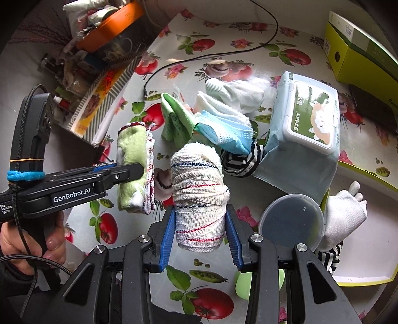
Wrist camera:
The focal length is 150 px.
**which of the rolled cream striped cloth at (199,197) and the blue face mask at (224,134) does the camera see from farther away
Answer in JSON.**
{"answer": "blue face mask"}

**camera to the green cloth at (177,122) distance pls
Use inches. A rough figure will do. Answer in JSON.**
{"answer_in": 8}

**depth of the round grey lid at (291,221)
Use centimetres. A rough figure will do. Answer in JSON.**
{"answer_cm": 12}

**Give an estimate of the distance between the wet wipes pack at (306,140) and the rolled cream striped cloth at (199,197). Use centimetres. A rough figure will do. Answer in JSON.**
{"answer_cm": 12}

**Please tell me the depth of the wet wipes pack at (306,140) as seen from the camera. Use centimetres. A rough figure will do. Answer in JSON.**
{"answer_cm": 12}

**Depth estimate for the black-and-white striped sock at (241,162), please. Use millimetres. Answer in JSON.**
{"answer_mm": 179}

